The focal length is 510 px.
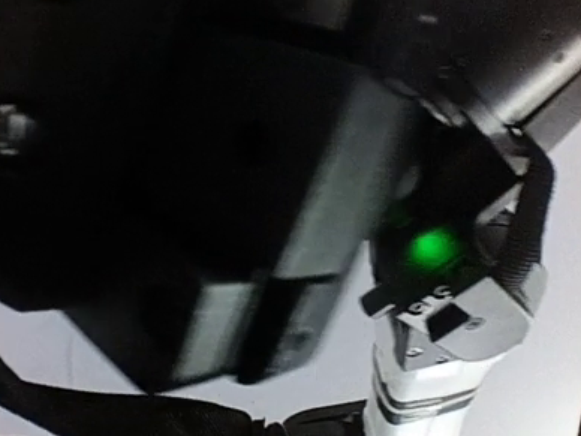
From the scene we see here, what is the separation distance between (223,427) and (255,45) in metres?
0.07

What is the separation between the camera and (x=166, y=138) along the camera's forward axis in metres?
0.07

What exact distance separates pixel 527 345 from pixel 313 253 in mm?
788

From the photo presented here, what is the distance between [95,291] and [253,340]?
2.3 centimetres

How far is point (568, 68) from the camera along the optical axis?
12.5 cm

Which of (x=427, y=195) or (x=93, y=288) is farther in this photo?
(x=427, y=195)

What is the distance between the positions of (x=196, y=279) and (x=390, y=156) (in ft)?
0.10

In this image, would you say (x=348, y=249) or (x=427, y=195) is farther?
(x=427, y=195)

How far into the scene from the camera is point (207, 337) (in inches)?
2.39

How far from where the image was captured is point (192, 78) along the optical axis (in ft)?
0.21

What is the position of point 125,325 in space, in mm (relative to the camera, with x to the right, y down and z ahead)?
(-21, 14, 63)

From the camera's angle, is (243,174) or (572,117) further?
(572,117)

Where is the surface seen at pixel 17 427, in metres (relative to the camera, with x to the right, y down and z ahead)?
(-0.334, 0.269, 0.538)

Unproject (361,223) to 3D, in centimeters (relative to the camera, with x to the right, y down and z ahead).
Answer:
(1.0, 0.1, 6.9)

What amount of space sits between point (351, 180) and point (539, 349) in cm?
81.2

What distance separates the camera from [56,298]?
65 mm

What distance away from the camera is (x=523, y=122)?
0.14m

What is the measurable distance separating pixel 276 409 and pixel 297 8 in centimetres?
61.5

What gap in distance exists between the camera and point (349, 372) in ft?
2.12

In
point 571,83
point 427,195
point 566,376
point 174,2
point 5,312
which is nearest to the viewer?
point 174,2

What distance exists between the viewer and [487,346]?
173 mm

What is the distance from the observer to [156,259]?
60 millimetres

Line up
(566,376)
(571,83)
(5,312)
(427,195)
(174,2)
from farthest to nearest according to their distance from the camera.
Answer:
1. (566,376)
2. (5,312)
3. (427,195)
4. (571,83)
5. (174,2)
